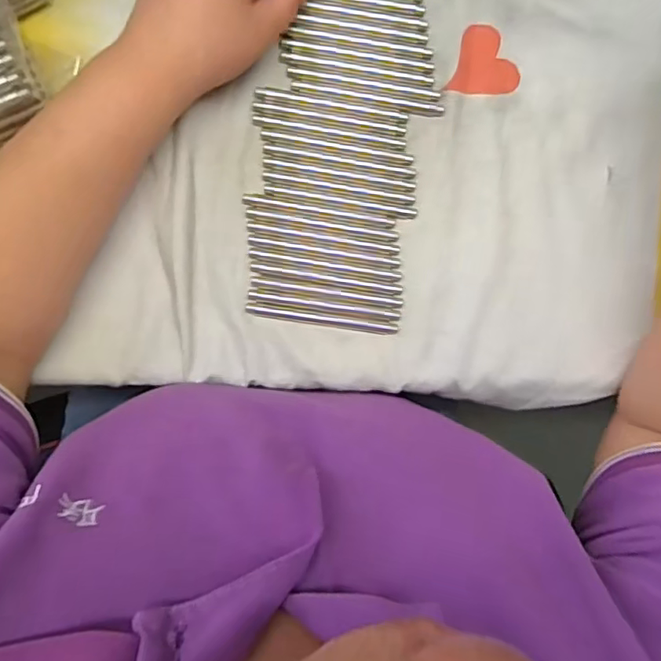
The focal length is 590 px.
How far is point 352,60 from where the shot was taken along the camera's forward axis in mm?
356

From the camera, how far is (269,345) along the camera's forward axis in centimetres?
36.4

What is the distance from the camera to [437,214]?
364 millimetres

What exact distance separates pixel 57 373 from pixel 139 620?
0.624ft

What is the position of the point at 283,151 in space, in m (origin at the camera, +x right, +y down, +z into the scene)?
(-0.029, -0.109, 0.354)

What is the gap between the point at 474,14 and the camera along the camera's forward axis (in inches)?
14.16

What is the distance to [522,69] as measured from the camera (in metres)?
0.362

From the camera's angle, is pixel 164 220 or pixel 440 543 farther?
pixel 164 220

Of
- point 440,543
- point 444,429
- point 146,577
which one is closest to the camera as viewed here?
point 146,577

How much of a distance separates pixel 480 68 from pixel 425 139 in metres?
0.055

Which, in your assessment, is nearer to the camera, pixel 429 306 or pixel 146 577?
pixel 146 577

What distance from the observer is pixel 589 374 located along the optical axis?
0.373m

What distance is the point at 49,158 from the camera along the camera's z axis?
0.954 ft

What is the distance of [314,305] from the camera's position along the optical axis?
363 mm

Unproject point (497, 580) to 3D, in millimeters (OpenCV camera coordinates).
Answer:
(71, 107, 256)

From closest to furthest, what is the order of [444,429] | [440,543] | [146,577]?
[146,577] → [440,543] → [444,429]

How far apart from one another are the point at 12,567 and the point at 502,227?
0.310 meters

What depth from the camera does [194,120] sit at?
35.1cm

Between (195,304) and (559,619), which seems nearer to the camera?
(559,619)

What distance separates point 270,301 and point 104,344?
105 millimetres

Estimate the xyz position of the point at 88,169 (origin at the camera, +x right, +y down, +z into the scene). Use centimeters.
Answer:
(-12.6, -8.4, 30.0)

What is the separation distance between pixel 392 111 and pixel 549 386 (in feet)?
0.652

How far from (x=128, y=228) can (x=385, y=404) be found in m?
0.190
